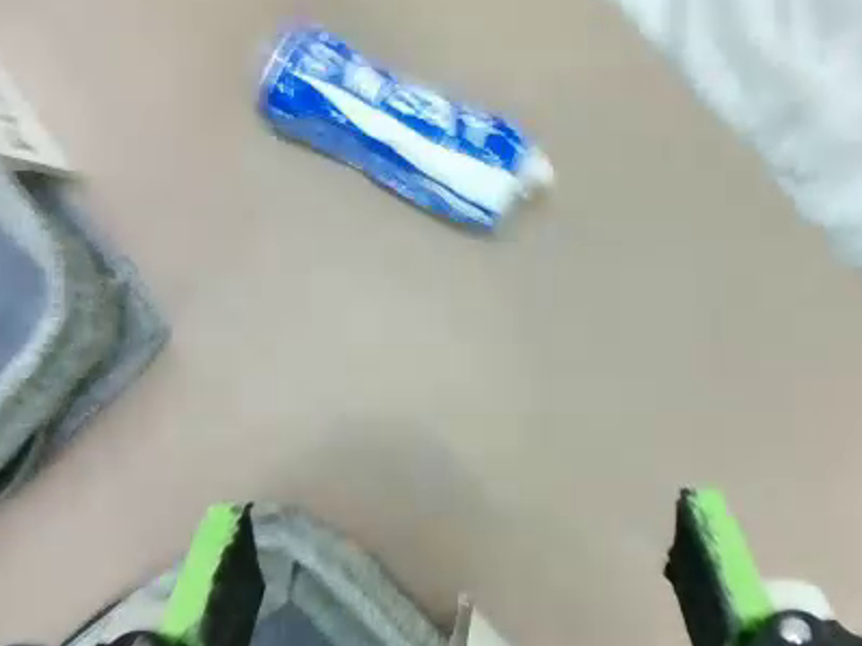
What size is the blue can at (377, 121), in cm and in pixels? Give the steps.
Physical span ~ 13.6 cm
Endpoints: (264, 65), (525, 196)
Span in pixels = sqrt((525 - 264)**2 + (196 - 65)**2) = 292 px
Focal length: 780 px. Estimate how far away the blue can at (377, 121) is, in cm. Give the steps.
Distance from the camera = focal length * physical span / span in pixels = 780 * 13.6 / 292 = 36.3 cm
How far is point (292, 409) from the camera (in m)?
0.360
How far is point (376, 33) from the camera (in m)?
0.406
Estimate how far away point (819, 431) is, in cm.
39.7
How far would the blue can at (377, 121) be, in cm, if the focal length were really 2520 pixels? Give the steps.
Distance from the camera = focal length * physical span / span in pixels = 2520 * 13.6 / 292 = 117.4 cm
